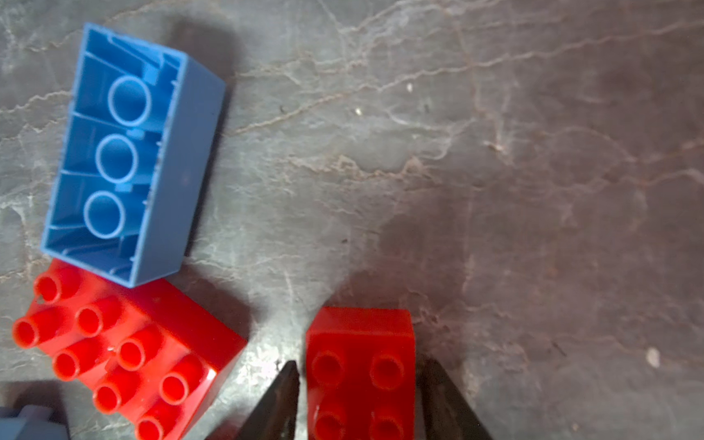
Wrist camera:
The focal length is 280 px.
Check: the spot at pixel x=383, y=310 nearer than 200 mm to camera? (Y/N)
Y
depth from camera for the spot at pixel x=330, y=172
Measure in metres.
About 0.096 m.
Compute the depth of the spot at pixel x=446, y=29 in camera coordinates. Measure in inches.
3.5 in or so.
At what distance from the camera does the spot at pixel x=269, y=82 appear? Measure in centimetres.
9.7 cm or so.
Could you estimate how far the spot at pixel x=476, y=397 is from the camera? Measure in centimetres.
I'd estimate 9.5 cm.
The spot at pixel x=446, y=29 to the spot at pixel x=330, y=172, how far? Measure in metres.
roughly 0.057 m
